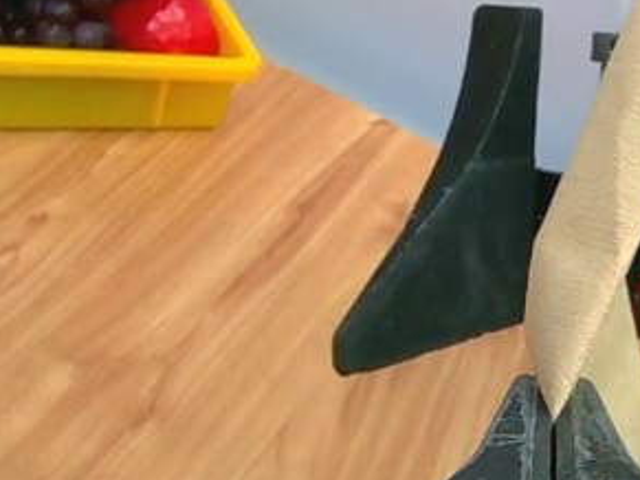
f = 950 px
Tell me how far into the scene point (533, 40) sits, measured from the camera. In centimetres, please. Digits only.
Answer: 28.4
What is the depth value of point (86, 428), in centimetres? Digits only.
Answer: 49.2
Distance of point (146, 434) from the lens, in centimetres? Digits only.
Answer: 49.7
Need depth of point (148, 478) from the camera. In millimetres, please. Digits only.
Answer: 479
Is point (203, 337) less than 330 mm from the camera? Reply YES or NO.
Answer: NO.
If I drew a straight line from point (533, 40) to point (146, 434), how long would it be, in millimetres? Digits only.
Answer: 302
